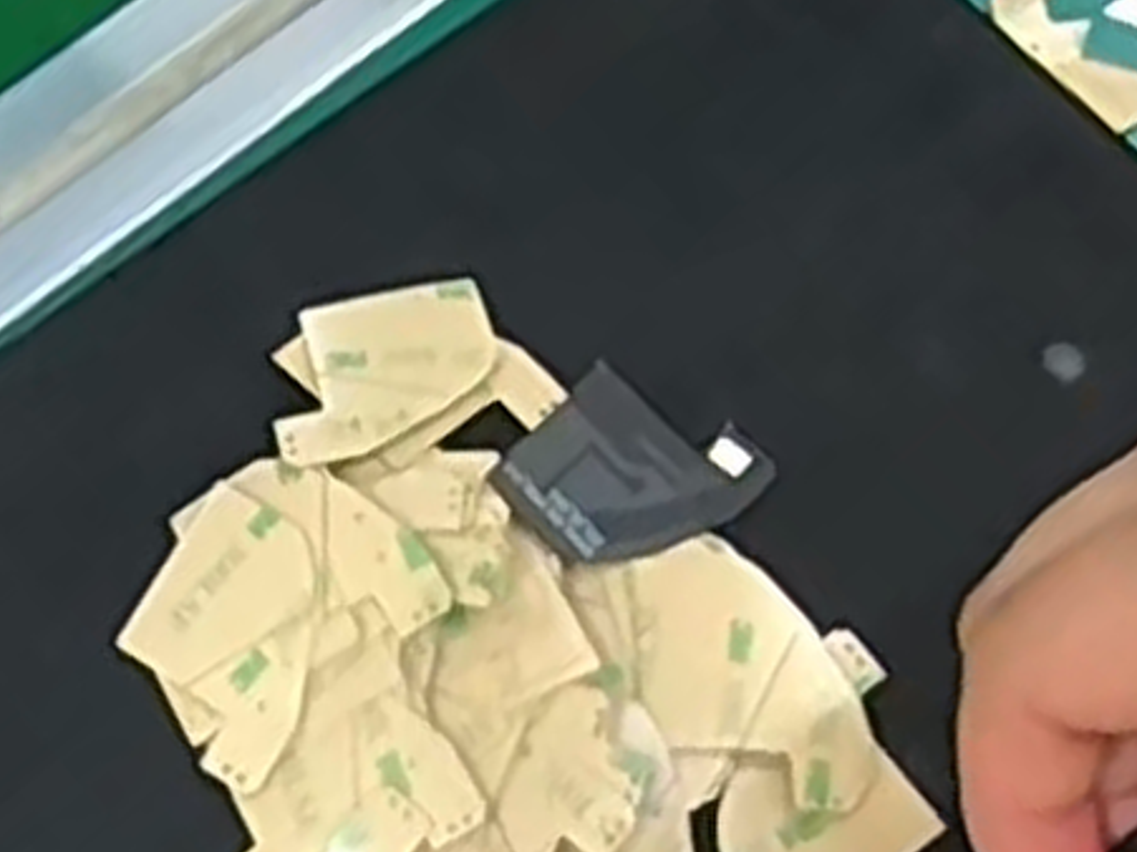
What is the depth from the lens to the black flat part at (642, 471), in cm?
28.7
